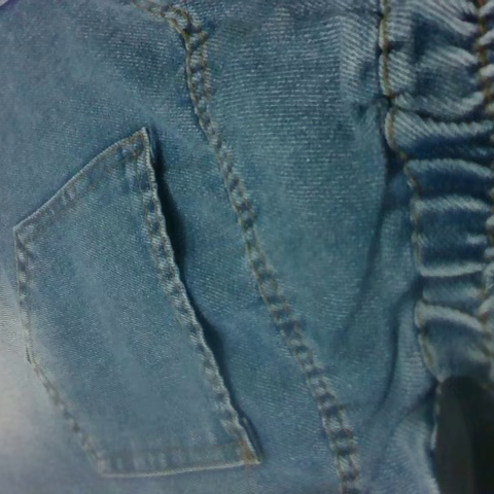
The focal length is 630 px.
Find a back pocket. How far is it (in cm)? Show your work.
Pixel: (119, 354)
Opposite edges: (67, 184), (165, 474)
Apparent size = sqrt((165 - 67)^2 + (474 - 184)^2) = 306 px
Actual size ≈ 11.7 cm
Depth = focal length * actual size / apparent size = 630 * 11.7 / 306 = 24.1 cm
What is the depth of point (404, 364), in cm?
14.1
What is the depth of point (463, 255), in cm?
12.2
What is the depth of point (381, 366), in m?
0.149
